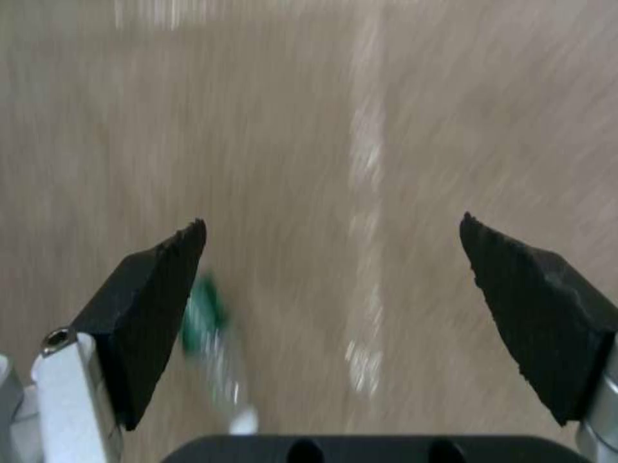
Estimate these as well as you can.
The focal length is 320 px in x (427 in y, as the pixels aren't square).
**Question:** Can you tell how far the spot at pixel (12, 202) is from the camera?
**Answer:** Depth: 0.505m.

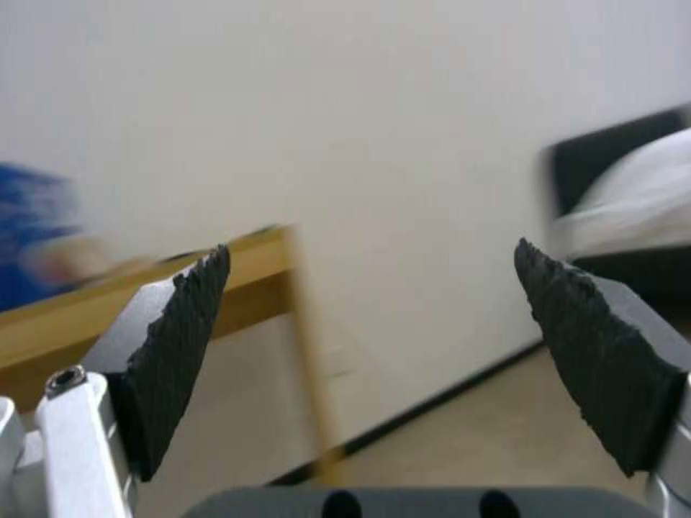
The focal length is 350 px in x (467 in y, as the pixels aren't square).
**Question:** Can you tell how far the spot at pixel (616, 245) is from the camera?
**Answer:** Depth: 1.651m.

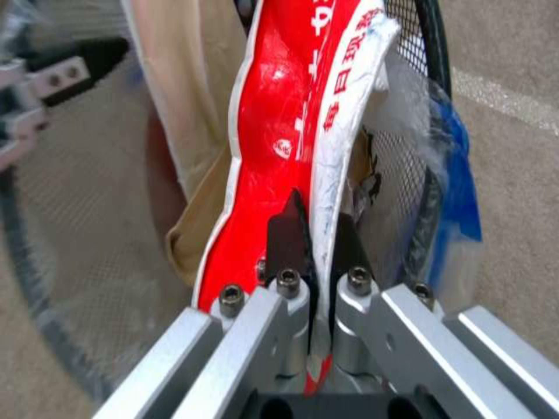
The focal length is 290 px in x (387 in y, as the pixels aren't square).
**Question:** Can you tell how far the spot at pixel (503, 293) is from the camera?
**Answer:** Depth: 0.433m.

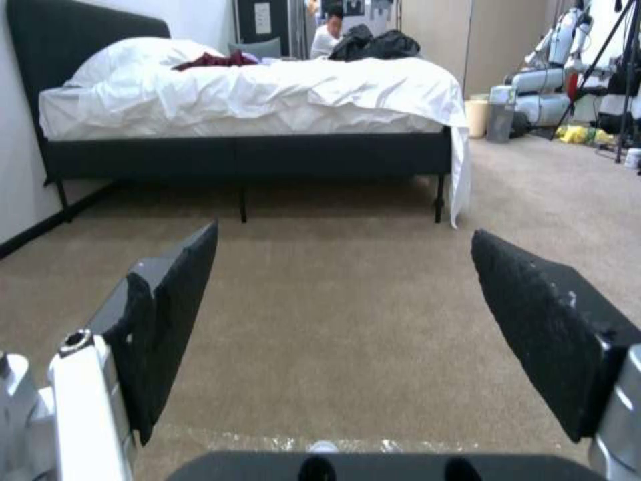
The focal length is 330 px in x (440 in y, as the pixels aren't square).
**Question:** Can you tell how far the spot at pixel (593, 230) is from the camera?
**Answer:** Depth: 1.476m.

